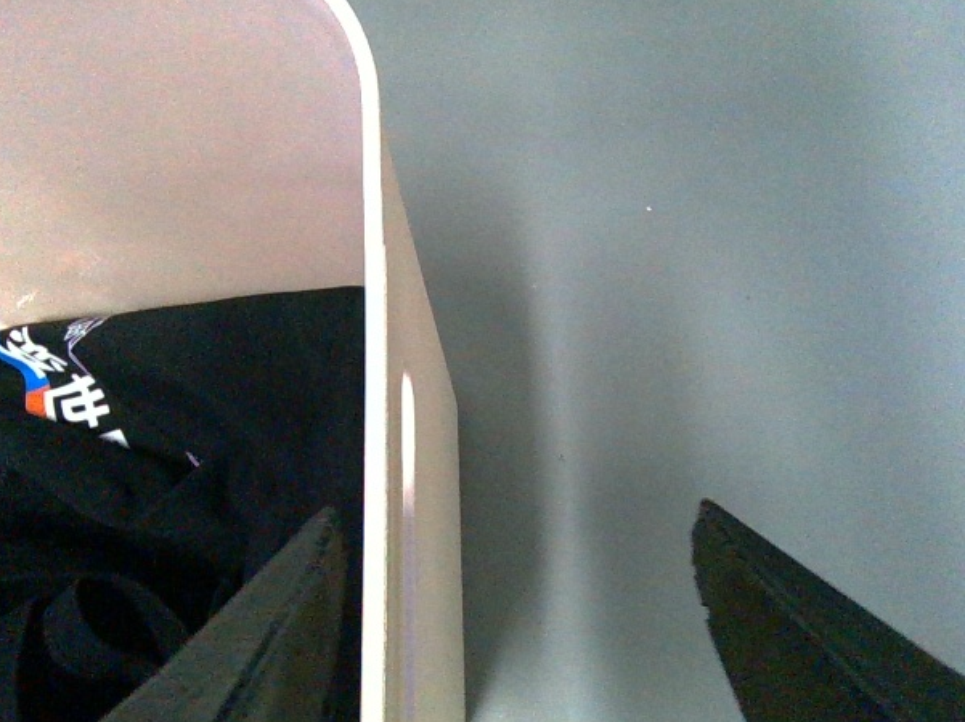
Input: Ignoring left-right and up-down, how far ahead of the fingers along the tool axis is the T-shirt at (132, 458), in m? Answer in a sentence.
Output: The forward distance from the fingertips along the gripper's axis to the T-shirt at (132, 458) is 0.155m.
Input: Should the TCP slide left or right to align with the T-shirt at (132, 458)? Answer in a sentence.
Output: Horizontally, the T-shirt at (132, 458) is offset from the gripper to the left.
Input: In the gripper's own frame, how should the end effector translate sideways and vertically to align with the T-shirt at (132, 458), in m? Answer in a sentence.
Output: The alignment correction needed for the T-shirt at (132, 458) in the tool frame is 0.153m left and 0.106m down.
